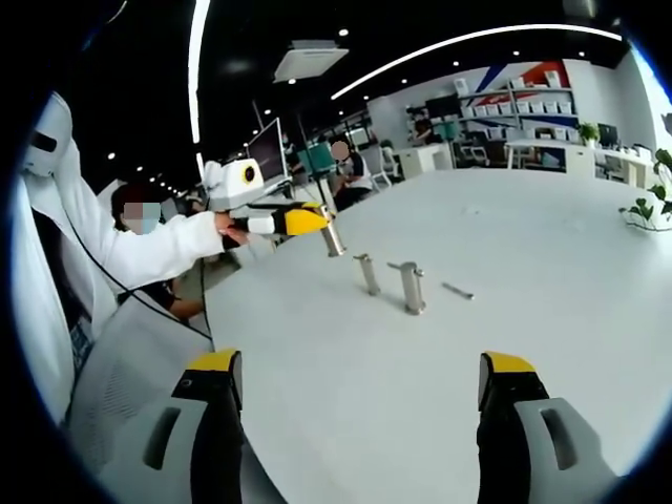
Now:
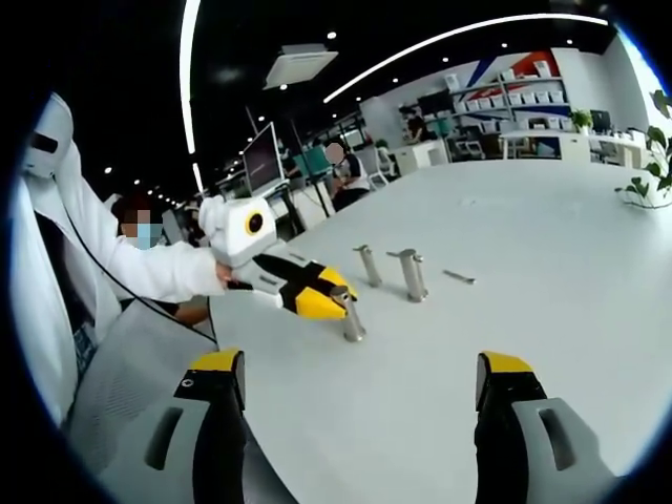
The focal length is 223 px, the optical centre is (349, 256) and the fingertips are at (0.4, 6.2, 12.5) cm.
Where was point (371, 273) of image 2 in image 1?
[369, 281]
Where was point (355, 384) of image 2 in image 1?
[351, 391]
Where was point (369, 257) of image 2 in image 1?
[368, 266]
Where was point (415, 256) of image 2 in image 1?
[416, 270]
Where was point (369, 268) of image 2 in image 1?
[368, 276]
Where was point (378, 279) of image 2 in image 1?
[377, 288]
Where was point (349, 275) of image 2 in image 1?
[347, 282]
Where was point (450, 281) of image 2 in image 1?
[448, 295]
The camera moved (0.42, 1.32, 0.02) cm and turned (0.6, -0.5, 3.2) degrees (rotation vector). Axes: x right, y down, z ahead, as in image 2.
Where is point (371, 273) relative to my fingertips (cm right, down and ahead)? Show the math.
In image 1: (369, 281)
Lens distortion: small
Corrected for the turn = (369, 281) rotated by (-0.6, 0.5, -3.2) degrees = (372, 282)
Disparity in y = 282 − 273 = 9 px, too small to triangulate
Depth by eye ≈ 31.2 cm
Right of the camera = (x − centre x) × depth / focal length = (371 − 349) × 31.2 / 223 = 3.1 cm
Down from the camera = (y − centre y) × depth / focal length = (273 − 256) × 31.2 / 223 = 2.4 cm
Offset = (right, down, depth) − fingertips = (3.1, 2.4, 31.2) − (0.4, 6.2, 12.5) = (2.7, -3.8, 18.7) cm
Between the fingers? no
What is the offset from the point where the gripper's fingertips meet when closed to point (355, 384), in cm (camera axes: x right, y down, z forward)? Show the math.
In image 1: (351, 391)
Lens distortion: too large to triangulate
Depth by eye ≈ 18.8 cm
Right of the camera ≈ 0.6 cm
Down from the camera ≈ 12.3 cm
Offset = (right, down, depth) − fingertips = (0.6, 12.3, 18.8) − (0.4, 6.2, 12.5) = (0.2, 6.1, 6.3) cm
Between the fingers? no
